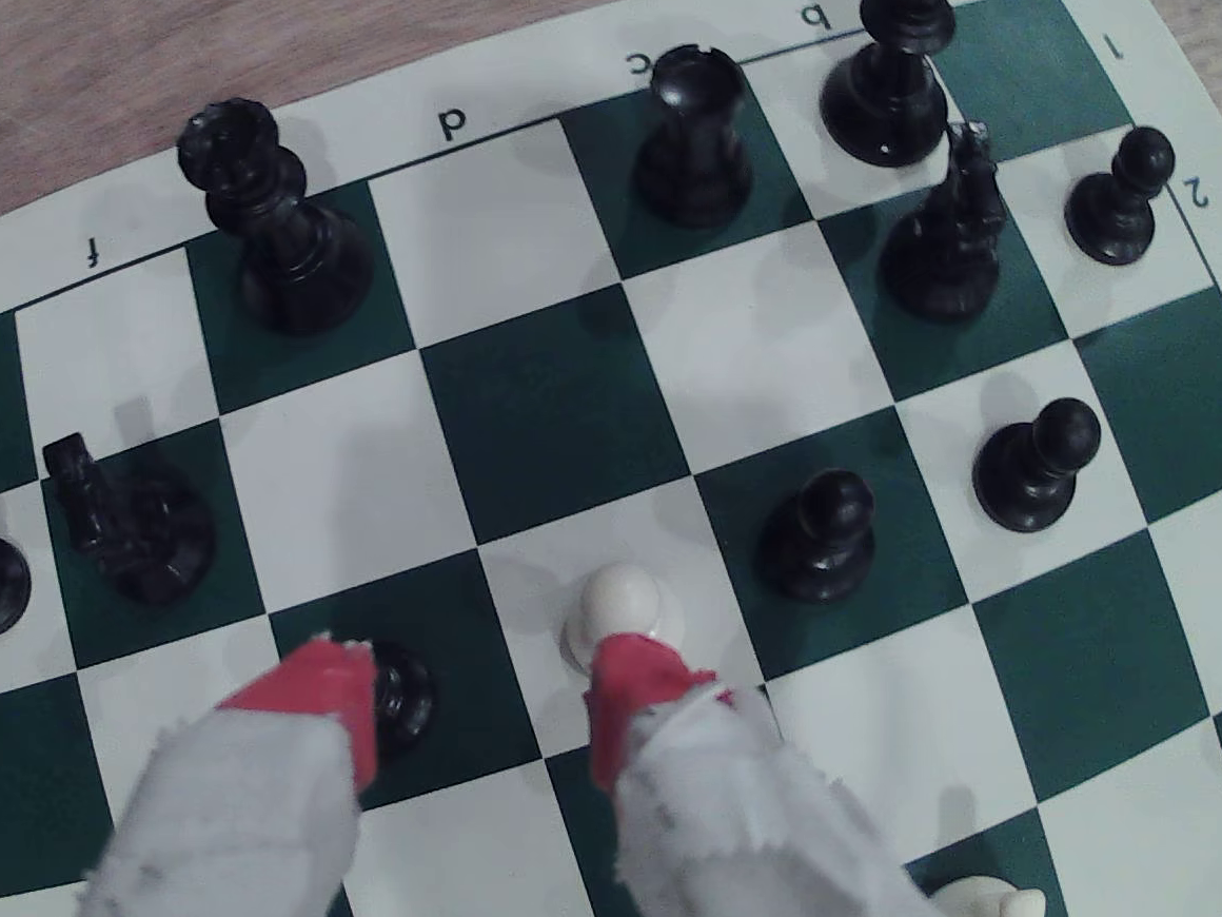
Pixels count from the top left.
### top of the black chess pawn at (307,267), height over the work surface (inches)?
about 2 in

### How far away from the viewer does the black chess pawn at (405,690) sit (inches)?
about 8 in

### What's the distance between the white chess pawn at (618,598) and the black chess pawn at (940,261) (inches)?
about 3 in

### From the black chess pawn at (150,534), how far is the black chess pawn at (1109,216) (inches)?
about 7 in

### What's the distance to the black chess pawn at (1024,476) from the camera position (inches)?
about 8 in

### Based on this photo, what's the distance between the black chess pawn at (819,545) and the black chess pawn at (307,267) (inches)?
about 4 in

